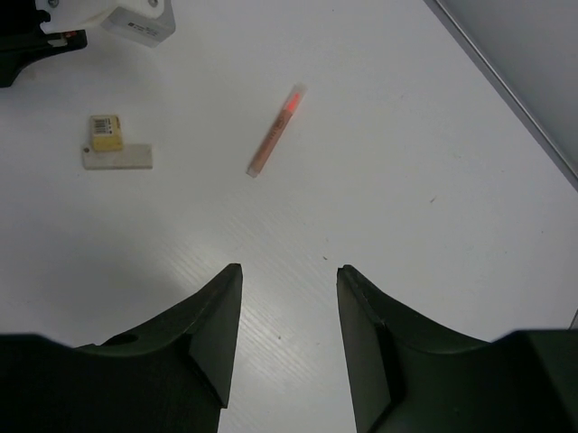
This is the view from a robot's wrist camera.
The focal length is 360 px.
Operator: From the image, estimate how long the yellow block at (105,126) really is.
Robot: 1.3 inches
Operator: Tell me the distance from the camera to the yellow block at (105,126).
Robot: 11.7 inches
